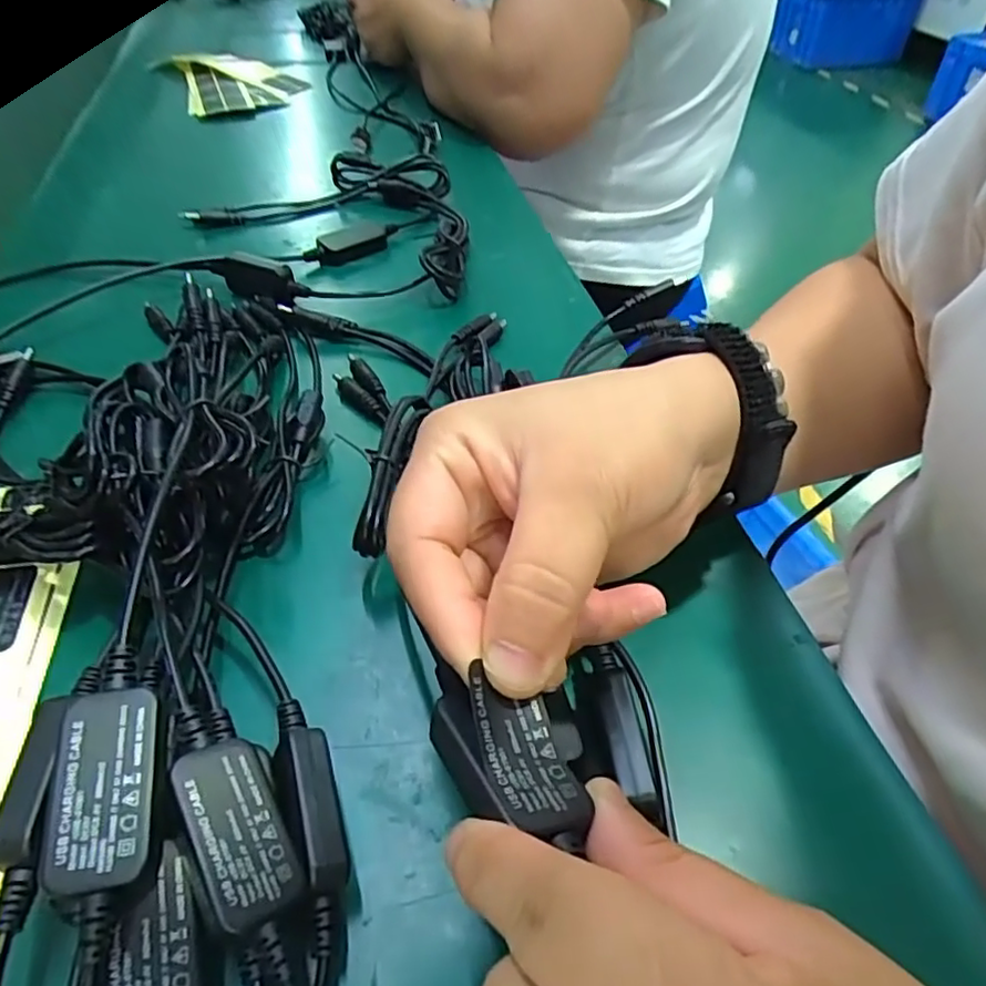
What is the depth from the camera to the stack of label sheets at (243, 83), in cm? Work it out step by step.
Edge pixels: (158, 66), (310, 88)
Physical size parallel to the image plane ≈ 16.0 cm
Size in the image = √((310 − 158)² + (88 − 66)²) = 154 px
Focal length ≈ 690 px
Distance from the camera = focal length × physical size / size in the image = 690 × 16.0 / 154 = 71.7 cm
